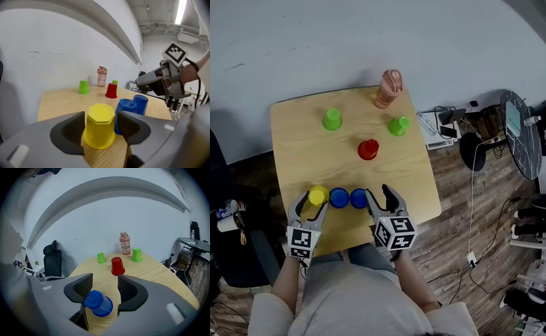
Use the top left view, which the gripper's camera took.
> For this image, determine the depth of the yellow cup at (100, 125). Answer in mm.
Approximately 69 mm.
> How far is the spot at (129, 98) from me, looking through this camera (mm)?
Approximately 345 mm.
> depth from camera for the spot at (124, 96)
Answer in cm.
Approximately 36.9 cm.
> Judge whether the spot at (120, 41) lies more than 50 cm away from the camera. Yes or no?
Yes.
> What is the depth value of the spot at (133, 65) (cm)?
Approximately 170.7 cm.
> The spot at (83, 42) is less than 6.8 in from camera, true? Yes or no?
No.
